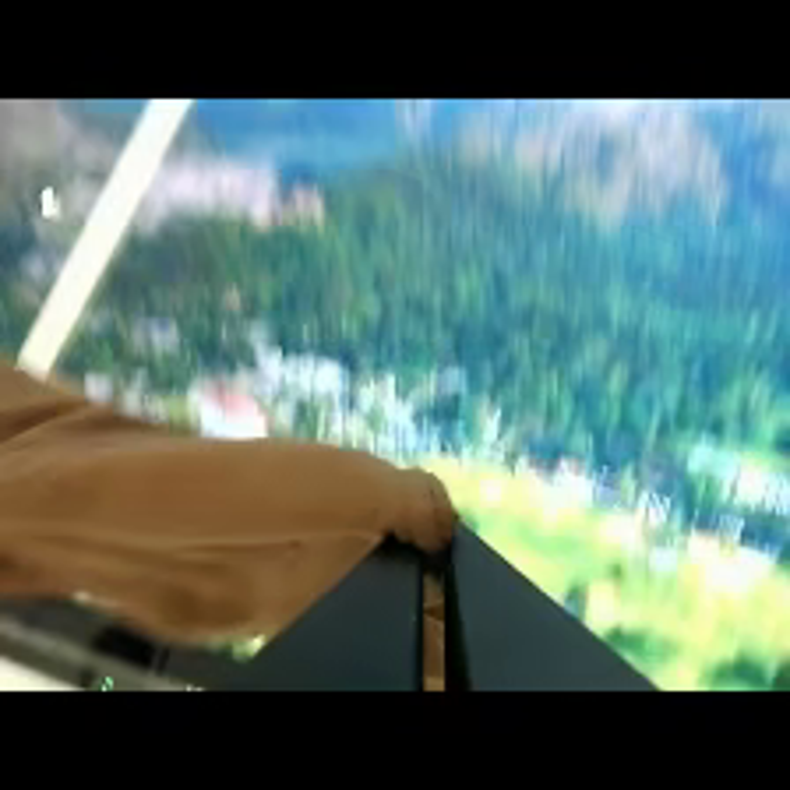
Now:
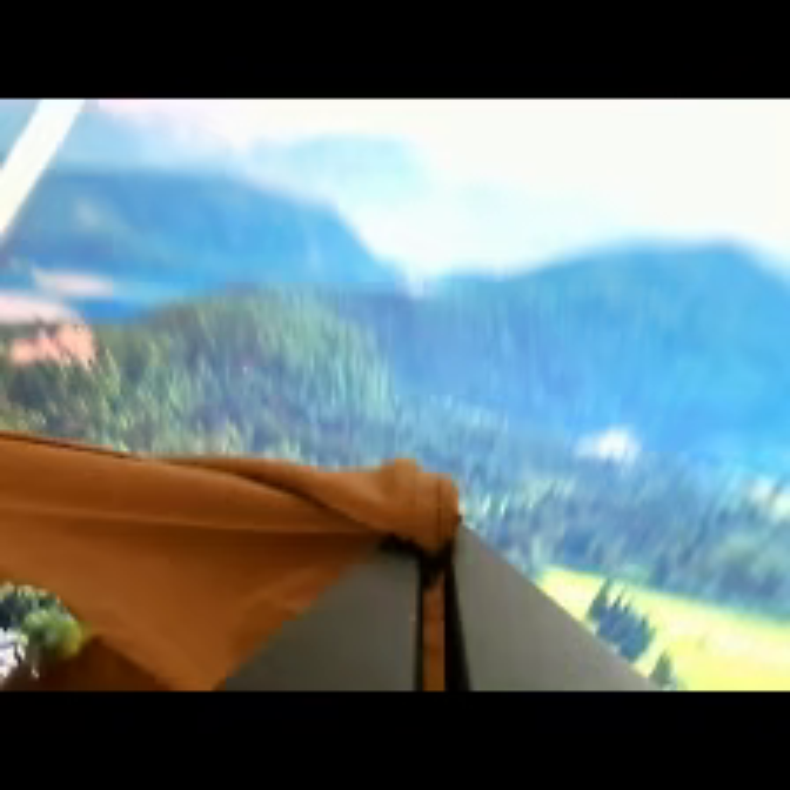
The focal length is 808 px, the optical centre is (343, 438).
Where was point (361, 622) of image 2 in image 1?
on the gripper
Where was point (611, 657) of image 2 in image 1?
on the gripper
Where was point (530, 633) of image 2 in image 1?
on the gripper
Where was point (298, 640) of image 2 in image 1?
on the gripper
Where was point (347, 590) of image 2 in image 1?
on the gripper
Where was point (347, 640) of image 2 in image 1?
on the gripper
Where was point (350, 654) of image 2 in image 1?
on the gripper
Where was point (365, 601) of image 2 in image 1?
on the gripper
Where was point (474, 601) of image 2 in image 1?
on the gripper
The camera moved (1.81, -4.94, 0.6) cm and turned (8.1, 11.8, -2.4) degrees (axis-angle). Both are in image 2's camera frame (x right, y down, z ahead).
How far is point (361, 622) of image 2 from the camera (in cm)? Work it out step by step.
In image 1: it moves with the camera, so can't triangulate
Estimated depth ≈ 11.6 cm
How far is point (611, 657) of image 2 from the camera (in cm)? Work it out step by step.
In image 1: it moves with the camera, so can't triangulate
Estimated depth ≈ 10.7 cm
